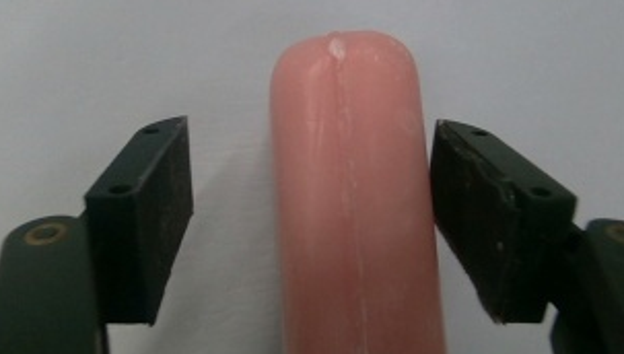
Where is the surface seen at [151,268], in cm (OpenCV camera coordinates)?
(-2.9, 1.6, 7.9)

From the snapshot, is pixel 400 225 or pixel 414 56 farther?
pixel 414 56

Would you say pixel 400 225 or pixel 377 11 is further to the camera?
pixel 377 11

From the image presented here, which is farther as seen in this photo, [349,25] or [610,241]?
[349,25]

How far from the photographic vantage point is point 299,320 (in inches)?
3.18

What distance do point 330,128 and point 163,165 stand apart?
1.32 inches

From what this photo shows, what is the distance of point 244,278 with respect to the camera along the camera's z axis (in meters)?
0.131

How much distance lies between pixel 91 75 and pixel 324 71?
86 millimetres

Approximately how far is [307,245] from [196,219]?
0.059 metres

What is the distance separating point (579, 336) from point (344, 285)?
36mm

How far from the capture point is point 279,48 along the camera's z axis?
5.50 inches

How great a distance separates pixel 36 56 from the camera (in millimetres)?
133

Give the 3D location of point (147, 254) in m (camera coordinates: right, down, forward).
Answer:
(-0.029, 0.013, 0.077)

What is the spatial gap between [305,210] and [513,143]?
0.090 metres

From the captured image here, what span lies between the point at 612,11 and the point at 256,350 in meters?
0.157

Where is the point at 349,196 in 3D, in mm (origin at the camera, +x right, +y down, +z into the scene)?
(7, 3, 82)

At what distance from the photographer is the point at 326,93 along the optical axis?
0.277 ft

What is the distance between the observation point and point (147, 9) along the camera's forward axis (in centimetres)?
13.7

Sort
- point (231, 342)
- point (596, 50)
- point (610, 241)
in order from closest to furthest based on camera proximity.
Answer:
point (610, 241), point (231, 342), point (596, 50)

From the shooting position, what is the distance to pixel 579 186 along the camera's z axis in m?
0.144

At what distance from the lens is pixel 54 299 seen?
0.057 m

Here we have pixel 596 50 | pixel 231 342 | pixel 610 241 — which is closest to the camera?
pixel 610 241

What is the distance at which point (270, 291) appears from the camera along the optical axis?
0.431 ft
